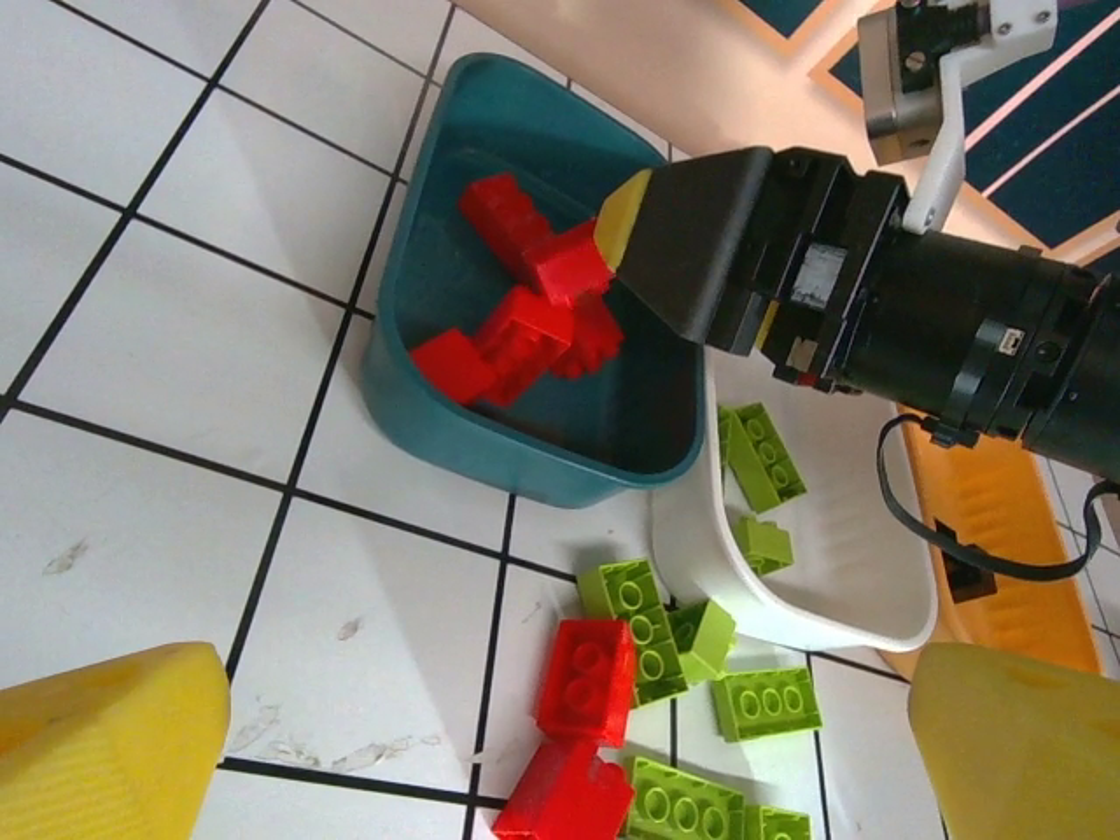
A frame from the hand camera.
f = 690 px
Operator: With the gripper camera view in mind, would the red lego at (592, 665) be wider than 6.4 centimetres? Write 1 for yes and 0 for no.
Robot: 0
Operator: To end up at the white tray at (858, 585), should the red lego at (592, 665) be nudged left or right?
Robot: right
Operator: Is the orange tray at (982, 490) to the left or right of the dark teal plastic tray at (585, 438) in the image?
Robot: right
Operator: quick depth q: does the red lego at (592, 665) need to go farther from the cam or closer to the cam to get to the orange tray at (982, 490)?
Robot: farther
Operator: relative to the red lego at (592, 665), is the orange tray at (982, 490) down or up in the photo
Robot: up
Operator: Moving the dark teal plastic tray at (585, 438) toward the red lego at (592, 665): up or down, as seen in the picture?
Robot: down
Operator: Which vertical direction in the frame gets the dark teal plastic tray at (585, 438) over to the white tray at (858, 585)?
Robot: down
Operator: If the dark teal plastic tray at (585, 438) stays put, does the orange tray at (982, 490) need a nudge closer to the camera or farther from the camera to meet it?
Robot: closer
